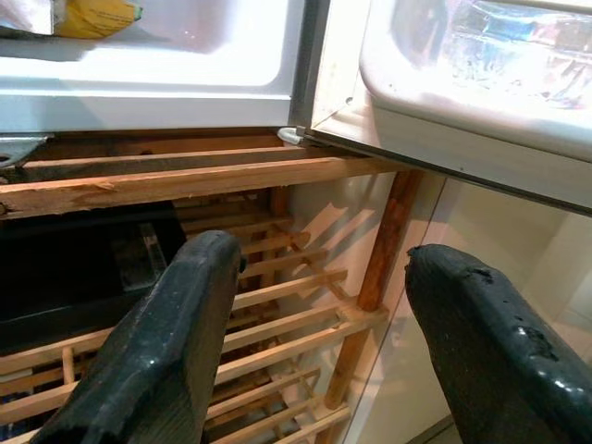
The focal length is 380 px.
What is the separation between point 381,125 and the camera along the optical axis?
0.763ft

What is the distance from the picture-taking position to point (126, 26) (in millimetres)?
331

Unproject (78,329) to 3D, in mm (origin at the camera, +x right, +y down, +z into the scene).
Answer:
(-183, 94, 314)

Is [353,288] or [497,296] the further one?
[353,288]

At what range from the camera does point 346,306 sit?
437 mm

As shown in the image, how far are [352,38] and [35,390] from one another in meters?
0.35

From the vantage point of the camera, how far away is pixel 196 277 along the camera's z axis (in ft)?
0.24

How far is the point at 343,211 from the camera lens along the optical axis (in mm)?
453

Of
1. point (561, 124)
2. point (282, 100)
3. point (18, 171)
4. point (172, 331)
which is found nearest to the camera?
point (172, 331)

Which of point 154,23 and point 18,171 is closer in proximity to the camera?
point 18,171

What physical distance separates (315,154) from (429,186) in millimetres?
132

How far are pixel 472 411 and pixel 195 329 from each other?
55 millimetres

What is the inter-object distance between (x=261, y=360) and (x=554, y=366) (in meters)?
0.32

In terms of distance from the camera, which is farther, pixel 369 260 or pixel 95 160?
pixel 369 260

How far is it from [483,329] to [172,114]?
240 millimetres

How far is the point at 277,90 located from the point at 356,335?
0.31 metres

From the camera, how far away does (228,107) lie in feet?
0.89

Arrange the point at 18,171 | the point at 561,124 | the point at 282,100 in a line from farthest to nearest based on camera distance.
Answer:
1. the point at 282,100
2. the point at 18,171
3. the point at 561,124

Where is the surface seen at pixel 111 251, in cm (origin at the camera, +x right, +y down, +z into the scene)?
(-17.7, 3.2, 36.0)

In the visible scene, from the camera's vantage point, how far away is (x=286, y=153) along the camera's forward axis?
27.0 centimetres

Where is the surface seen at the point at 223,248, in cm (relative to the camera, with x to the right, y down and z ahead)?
(-1.7, 0.7, 8.8)

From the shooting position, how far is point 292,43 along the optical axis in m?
0.27

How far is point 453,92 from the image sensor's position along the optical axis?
0.541 feet
